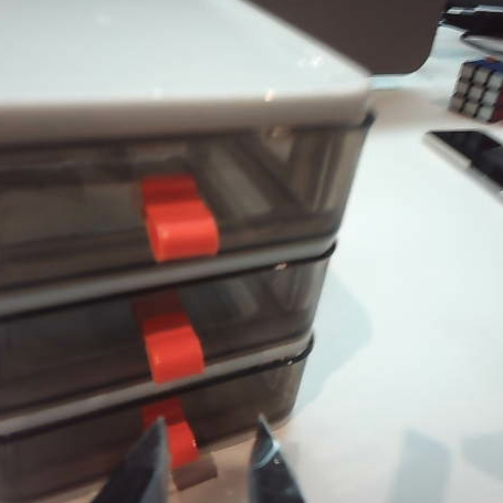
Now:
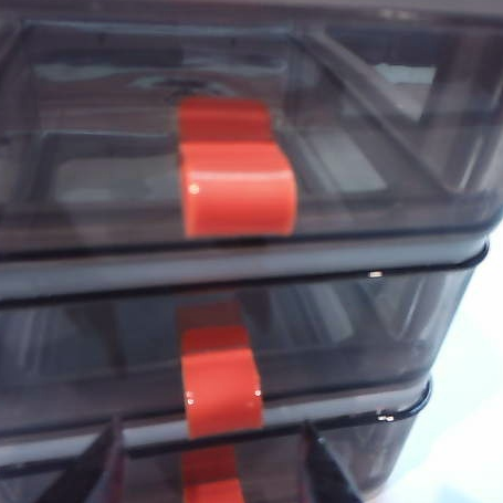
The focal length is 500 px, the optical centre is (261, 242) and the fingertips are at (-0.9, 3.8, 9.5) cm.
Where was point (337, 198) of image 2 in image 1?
[243, 221]
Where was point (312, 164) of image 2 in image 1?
[223, 194]
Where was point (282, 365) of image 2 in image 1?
[214, 335]
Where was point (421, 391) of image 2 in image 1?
[308, 342]
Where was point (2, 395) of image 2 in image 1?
[13, 380]
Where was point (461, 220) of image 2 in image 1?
[318, 229]
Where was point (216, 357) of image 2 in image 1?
[168, 334]
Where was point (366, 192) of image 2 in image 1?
[260, 215]
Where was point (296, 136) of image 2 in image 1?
[210, 173]
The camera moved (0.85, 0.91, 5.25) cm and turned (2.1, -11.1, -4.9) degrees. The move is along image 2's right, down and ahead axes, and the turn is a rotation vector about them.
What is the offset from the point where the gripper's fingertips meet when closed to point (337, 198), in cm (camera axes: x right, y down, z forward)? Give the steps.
In image 1: (243, 221)
Lens distortion: small
Corrected for the turn = (243, 221) rotated by (-2.1, 11.1, 4.9) degrees = (342, 242)
Shift in y = 242 − 198 = 44 px
Pixels from centre = 242 − 242 = 0 px
Depth = (focal length × move down − pixels from centre × move ahead) / shift = (500 × 0.91 − 0 × 5.25) / 44 = (455 − 0) / 44 = 455 / 44 = 10.3 cm
Right of the camera = (x − centre x) × depth / focal length = (337 − 261) × 10.3 / 500 = 1.6 cm
Down from the camera = (y − centre y) × depth / focal length = (198 − 242) × 10.3 / 500 = -0.9 cm
Offset = (right, down, depth) − fingertips = (1.6, -0.9, 10.3) − (-0.9, 3.8, 9.5) = (2.5, -4.7, 0.8) cm
Between the fingers? no
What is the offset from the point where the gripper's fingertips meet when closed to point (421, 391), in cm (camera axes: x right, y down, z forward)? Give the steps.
In image 1: (308, 342)
Lens distortion: small
Corrected for the turn = (308, 342) rotated by (-2.1, 11.1, 4.9) degrees = (399, 373)
Shift in x = 399 − 421 = -22 px
Pixels from centre = 399 − 261 = 138 px
Depth = (focal length × move right − pixels from centre × move ahead) / shift = (500 × 0.85 − 138 × 5.25) / (-22) = (425 − 724.5) / (-22) = -299.5 / (-22) = 13.6 cm
Right of the camera = (x − centre x) × depth / focal length = (421 − 261) × 13.6 / 500 = 4.4 cm
Down from the camera = (y − centre y) × depth / focal length = (391 − 242) × 13.6 / 500 = 4.1 cm
Offset = (right, down, depth) − fingertips = (4.4, 4.1, 13.6) − (-0.9, 3.8, 9.5) = (5.3, 0.3, 4.1) cm
Between the fingers? no
